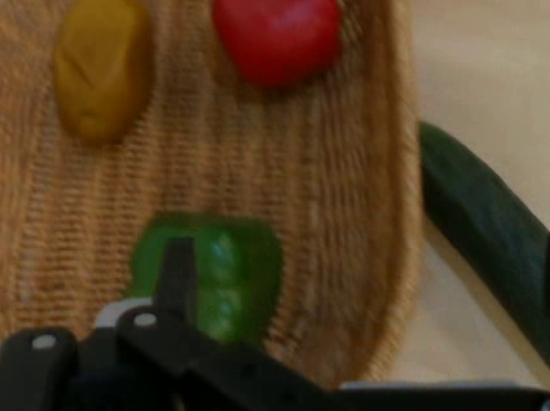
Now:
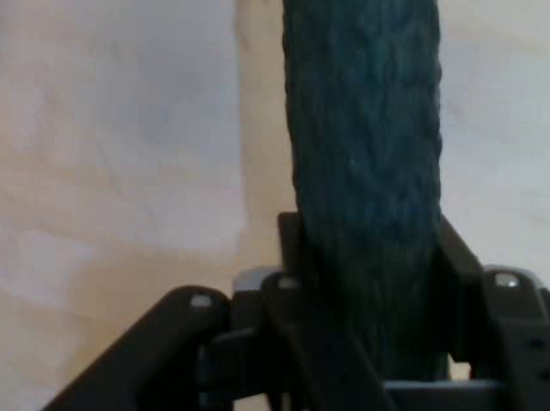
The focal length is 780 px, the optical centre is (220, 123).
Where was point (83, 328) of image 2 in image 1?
out of view
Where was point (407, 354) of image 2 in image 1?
out of view
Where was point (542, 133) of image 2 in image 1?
out of view
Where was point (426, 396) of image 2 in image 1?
on the gripper
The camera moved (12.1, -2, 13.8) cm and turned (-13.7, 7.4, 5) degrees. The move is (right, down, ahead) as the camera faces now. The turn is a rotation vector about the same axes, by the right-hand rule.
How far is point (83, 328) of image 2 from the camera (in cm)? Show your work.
Same point in image 1: out of view, so can't triangulate
Depth by eye ≈ 27.6 cm
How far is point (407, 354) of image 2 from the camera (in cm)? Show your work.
Same point in image 1: out of view, so can't triangulate
Depth by eye ≈ 15.3 cm
